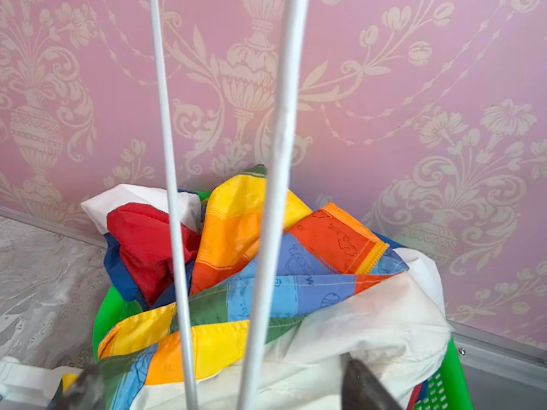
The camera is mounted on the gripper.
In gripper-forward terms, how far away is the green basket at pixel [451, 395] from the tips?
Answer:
182 mm ahead.
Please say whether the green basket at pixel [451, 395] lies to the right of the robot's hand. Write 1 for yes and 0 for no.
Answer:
1
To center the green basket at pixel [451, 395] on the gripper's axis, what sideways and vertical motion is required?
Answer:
Move the gripper 228 mm to the right and 281 mm down.
